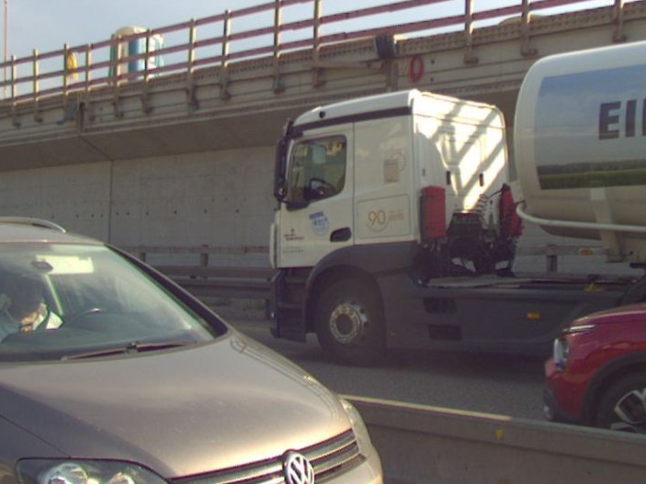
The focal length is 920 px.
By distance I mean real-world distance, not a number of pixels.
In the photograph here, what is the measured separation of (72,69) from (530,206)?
649 inches

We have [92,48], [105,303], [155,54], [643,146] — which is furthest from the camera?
[92,48]

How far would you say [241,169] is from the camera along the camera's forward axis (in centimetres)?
2183

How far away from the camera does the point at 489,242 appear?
35.2 feet

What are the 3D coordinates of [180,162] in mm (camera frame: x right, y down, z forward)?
(-3664, -1994, 23174)

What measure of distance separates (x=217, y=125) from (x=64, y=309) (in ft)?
54.0

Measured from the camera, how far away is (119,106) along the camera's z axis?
22.9 meters

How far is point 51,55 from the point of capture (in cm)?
2452

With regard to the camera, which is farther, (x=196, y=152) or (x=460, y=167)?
(x=196, y=152)

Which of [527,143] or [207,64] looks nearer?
[527,143]

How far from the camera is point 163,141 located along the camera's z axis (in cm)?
2261

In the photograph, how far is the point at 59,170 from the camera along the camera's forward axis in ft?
86.5

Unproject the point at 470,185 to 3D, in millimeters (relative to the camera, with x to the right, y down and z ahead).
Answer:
(1604, -616, 10198)

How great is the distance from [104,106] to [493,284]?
52.5 feet

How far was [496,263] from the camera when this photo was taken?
11.3 meters

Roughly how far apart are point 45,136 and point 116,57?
3.64 metres

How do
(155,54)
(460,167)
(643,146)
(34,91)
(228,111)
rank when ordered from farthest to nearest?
(34,91)
(155,54)
(228,111)
(460,167)
(643,146)

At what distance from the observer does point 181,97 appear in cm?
2153

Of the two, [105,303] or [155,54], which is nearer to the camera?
[105,303]

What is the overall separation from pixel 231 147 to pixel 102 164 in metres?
5.09

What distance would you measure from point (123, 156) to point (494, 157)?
1535 cm

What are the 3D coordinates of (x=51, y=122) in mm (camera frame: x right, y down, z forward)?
(-7464, -3202, 24759)

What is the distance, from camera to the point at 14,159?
26653 millimetres
